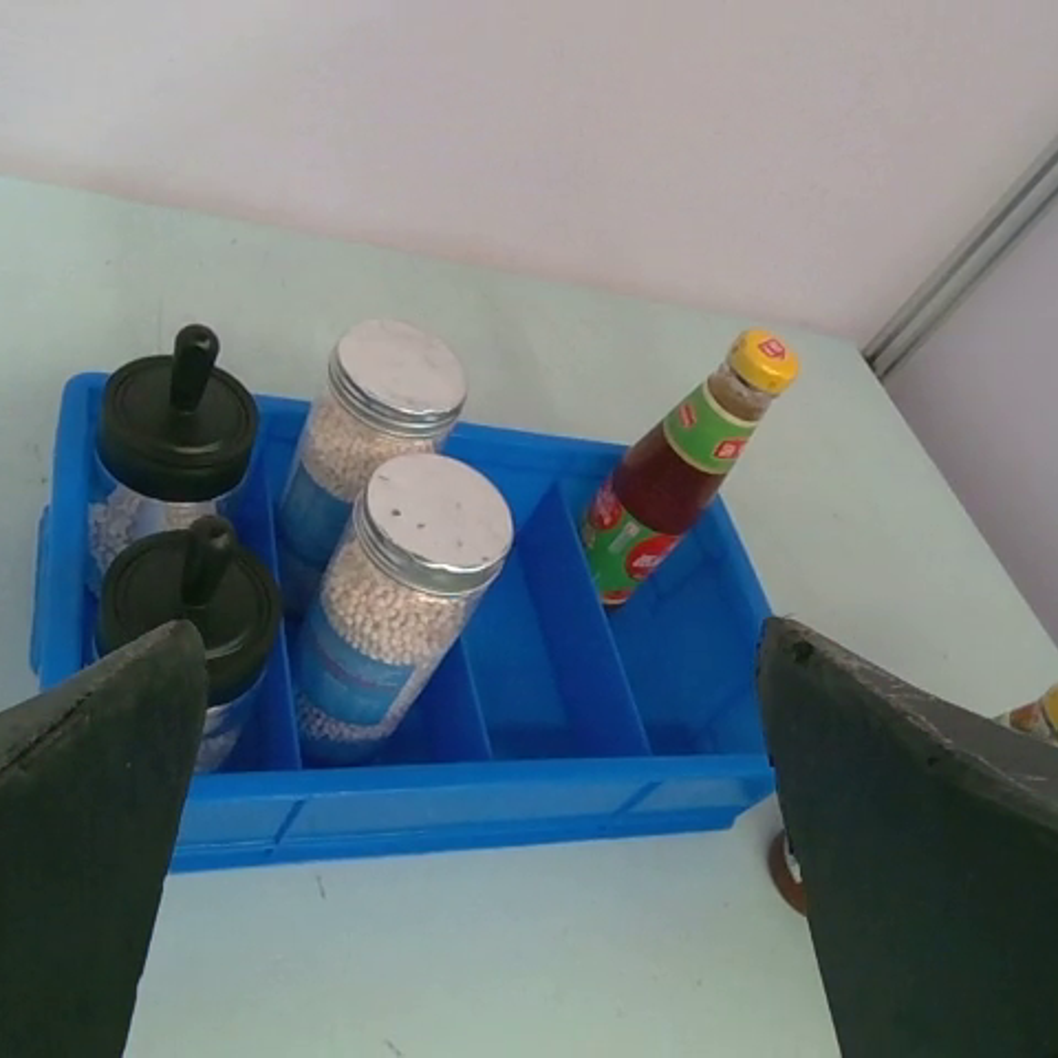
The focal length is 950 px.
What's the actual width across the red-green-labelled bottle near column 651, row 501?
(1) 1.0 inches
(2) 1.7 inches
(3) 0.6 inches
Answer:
(2)
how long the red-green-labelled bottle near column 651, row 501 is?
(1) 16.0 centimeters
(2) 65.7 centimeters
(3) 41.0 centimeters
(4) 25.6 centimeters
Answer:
(1)
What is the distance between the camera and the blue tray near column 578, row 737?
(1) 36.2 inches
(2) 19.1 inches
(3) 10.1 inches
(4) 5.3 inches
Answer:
(2)
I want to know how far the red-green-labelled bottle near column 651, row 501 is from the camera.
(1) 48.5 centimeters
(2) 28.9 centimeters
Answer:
(1)
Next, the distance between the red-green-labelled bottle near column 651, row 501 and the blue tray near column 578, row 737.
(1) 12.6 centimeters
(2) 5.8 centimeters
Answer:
(1)
